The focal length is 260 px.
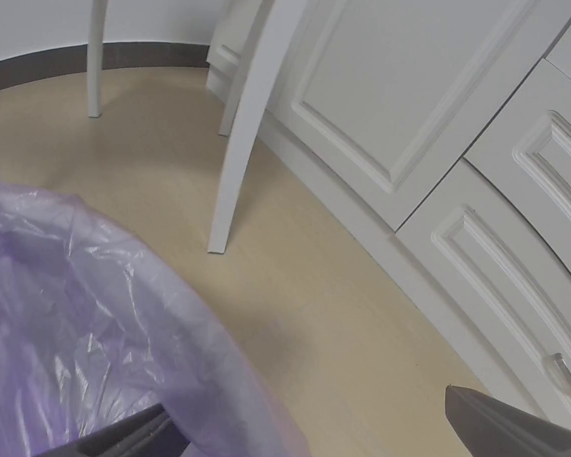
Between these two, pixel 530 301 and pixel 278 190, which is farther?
pixel 278 190

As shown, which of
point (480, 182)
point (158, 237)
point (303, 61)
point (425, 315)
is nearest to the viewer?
point (480, 182)

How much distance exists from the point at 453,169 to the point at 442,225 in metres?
0.092

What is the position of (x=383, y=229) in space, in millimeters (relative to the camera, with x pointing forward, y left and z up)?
(471, -186, 0)

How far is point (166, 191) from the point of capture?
452mm

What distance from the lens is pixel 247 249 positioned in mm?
421

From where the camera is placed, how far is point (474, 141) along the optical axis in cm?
30.9

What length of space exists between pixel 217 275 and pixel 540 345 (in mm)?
528

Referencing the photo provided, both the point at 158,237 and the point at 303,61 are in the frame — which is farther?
the point at 303,61

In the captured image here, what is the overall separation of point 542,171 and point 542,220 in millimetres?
68

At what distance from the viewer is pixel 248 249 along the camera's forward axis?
422 mm

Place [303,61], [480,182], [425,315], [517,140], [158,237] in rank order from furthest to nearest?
[303,61]
[425,315]
[158,237]
[480,182]
[517,140]

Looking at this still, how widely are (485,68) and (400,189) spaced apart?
0.232 meters

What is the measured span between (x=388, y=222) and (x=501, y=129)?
0.243 m

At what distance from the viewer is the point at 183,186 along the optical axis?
47.6cm

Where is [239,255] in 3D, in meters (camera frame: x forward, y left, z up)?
(0.408, 0.073, -0.042)

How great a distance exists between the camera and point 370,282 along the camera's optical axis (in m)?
0.462

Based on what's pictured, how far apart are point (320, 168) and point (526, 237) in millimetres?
409

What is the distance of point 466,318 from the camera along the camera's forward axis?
373mm

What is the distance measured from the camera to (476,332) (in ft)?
1.183

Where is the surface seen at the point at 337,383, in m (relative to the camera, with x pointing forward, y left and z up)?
(0.305, -0.067, -0.209)

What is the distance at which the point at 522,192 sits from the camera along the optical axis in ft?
0.873

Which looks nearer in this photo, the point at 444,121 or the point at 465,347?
the point at 444,121
